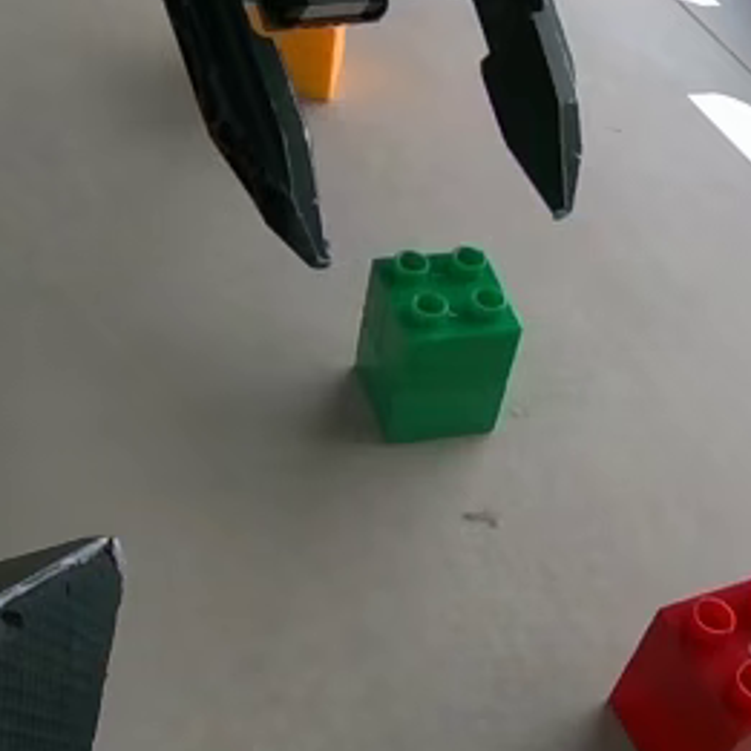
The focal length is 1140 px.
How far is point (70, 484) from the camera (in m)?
0.261
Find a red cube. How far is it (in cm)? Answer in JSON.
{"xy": [735, 686], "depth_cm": 21.3}
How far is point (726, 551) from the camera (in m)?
0.287
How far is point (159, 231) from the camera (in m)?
0.329
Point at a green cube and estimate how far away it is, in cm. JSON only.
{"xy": [441, 329], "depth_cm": 27.6}
